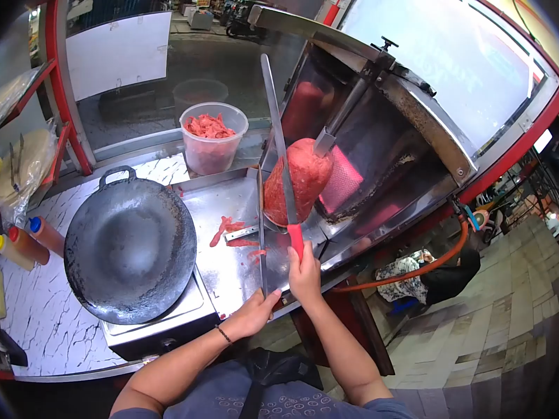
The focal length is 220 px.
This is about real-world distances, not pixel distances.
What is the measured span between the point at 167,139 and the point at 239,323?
2.335 ft

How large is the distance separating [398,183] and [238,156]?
614mm

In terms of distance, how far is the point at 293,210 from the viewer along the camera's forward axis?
0.42 meters

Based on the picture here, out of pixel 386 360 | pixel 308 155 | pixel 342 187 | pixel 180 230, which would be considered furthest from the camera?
pixel 386 360

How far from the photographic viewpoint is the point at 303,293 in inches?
15.90

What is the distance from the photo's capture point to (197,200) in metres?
0.61

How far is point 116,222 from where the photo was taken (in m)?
0.39

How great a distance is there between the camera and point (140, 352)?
13.05 inches

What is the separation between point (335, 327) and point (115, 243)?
501mm

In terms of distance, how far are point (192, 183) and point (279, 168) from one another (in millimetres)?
352

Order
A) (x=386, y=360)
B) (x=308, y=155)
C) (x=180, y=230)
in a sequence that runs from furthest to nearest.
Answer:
(x=386, y=360) → (x=180, y=230) → (x=308, y=155)

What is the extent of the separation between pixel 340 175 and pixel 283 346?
1309 millimetres

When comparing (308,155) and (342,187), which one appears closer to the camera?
(308,155)

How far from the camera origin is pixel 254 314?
1.147 ft

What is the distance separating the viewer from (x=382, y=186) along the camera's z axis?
1.402 ft

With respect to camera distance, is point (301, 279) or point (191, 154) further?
point (191, 154)

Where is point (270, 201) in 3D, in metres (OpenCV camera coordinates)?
(-0.018, -0.018, 0.466)

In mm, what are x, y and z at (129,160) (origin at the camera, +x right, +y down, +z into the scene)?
(-542, -181, 625)

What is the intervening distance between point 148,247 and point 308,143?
394mm

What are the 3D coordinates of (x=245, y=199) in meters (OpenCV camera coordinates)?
(-0.108, -0.031, 0.672)

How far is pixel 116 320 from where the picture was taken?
0.925 ft

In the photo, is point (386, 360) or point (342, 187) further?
point (386, 360)

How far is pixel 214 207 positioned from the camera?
61.7 centimetres
